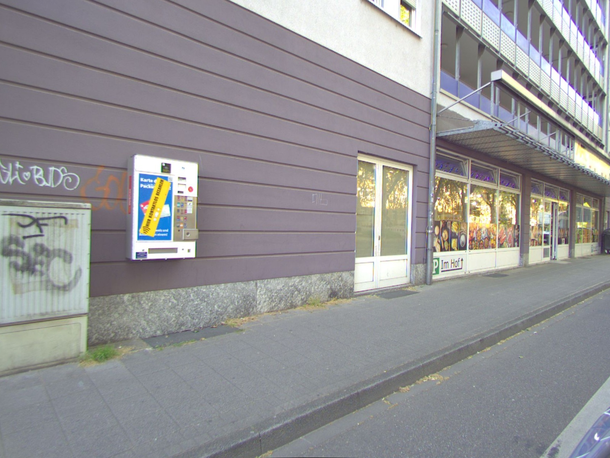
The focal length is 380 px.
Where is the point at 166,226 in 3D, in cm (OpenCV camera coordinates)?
(-146, -3, 403)

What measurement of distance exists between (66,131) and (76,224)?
0.89 m

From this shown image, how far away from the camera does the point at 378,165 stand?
7.07 meters

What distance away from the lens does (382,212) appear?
7271 millimetres

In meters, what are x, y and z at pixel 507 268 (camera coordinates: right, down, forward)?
(6.08, 1.15, 11.24)

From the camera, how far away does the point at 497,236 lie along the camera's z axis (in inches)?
432

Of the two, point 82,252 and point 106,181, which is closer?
point 82,252

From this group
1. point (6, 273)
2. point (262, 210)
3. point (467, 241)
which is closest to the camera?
point (6, 273)

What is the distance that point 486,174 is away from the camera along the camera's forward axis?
1197 cm

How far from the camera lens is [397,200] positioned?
7614mm

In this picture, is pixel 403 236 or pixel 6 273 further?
pixel 403 236

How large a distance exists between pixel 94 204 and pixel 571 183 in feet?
59.9

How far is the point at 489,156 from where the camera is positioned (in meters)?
10.2

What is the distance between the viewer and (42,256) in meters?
3.26

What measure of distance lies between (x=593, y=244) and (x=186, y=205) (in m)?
22.5

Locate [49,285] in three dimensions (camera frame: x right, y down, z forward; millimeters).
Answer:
(-2186, 461, 3288)

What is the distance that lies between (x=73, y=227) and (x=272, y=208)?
2.51 meters

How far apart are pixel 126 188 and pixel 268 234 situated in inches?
75.2

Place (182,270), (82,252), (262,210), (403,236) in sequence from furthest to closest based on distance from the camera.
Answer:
(403,236) → (262,210) → (182,270) → (82,252)

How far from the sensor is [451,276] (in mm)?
8968

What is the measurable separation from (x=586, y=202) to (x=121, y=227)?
843 inches

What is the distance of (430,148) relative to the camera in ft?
26.5

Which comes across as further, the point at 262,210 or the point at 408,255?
the point at 408,255
